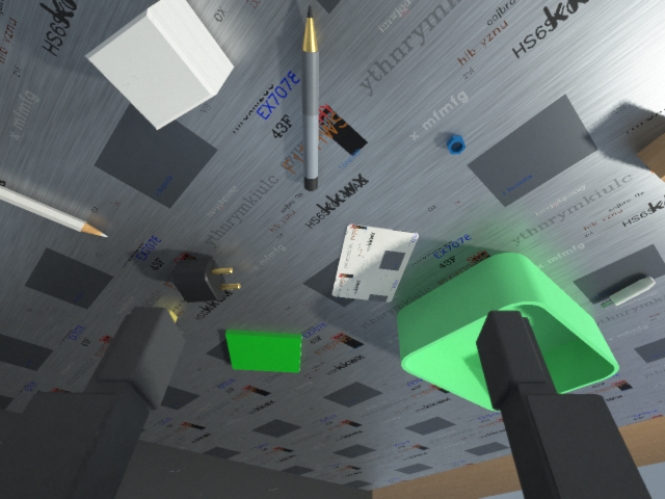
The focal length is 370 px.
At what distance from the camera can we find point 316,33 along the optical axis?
180 millimetres

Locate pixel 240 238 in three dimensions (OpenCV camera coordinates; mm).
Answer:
(-67, -8, 282)

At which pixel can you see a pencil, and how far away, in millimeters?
(19, 200), 258 millimeters

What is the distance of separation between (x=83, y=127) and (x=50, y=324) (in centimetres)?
24.2

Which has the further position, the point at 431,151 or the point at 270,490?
the point at 270,490

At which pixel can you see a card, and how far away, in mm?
(372,262), 293 mm

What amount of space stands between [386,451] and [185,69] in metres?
0.661

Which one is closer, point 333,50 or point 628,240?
point 333,50

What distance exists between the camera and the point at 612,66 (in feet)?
0.588

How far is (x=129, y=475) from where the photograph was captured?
57.6 cm

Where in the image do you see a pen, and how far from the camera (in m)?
(310, 104), 0.196 m

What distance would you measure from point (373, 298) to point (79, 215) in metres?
0.229

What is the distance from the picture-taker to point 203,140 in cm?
22.5

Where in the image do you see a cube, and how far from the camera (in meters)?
[163, 61], 0.159 meters

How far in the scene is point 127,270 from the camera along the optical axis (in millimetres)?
314

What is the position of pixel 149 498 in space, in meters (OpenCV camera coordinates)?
(-0.271, 0.371, 0.577)

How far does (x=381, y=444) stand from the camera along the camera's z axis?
24.06 inches

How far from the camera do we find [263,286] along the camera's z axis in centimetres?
32.1

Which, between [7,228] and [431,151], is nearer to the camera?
[431,151]

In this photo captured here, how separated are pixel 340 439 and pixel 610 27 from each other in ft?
1.992

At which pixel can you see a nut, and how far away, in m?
[457,149], 0.216 m

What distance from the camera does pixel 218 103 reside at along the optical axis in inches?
8.20

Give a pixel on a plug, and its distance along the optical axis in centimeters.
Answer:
[201,280], 28.4 centimeters
